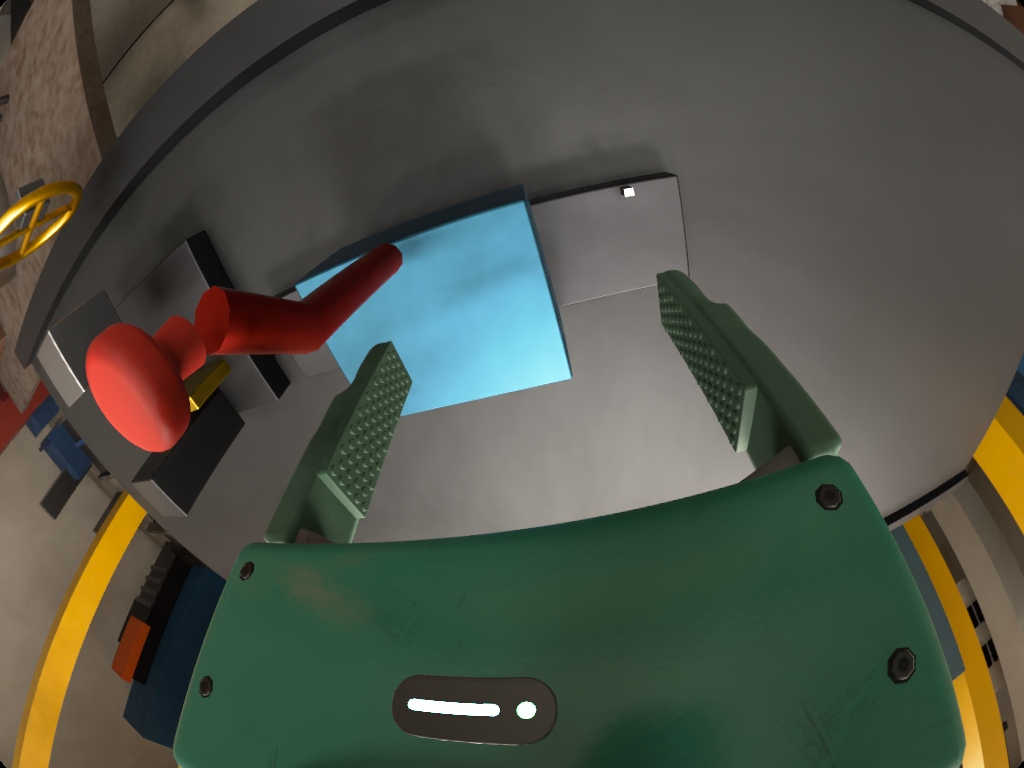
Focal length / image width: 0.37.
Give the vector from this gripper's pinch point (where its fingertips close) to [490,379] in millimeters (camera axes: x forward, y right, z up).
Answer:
(86, -18, -18)

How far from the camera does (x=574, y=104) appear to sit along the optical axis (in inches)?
8.17

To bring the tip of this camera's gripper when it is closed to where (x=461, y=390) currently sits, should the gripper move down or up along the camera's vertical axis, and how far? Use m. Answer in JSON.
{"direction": "down", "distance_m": 0.024}

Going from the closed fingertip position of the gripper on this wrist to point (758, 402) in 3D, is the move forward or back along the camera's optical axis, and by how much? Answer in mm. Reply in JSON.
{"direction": "back", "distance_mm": 71}

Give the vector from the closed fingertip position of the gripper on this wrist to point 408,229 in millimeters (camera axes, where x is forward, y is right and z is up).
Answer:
(53, -63, 66)

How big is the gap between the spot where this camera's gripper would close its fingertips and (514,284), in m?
0.059

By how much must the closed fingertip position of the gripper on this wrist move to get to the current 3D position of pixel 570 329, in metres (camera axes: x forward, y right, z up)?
(0.167, 0.043, 0.025)

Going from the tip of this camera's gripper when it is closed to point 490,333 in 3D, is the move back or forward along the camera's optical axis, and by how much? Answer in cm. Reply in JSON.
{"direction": "forward", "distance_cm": 6.7}

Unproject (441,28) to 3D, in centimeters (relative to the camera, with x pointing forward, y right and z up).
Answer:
(17.4, -4.7, 23.7)

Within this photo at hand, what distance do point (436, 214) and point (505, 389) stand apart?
0.380 feet

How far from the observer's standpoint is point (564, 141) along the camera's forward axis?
0.224 metres

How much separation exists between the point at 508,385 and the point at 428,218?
0.112 metres

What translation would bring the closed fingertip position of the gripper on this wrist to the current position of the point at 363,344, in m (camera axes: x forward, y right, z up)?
(0.072, -0.094, 0.003)

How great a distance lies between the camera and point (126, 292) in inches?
10.96

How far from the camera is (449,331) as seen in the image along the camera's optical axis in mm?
212

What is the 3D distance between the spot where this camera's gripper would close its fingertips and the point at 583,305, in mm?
168

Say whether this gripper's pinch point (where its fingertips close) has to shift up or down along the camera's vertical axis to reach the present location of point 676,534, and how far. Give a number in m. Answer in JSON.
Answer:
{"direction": "down", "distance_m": 0.039}

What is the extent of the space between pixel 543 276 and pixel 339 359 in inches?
5.30

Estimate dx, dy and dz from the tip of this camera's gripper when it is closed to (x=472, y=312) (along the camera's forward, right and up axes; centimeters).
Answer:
(6.0, -2.6, 1.8)

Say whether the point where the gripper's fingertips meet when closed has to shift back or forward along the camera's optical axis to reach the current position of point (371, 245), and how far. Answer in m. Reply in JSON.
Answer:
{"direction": "forward", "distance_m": 0.051}
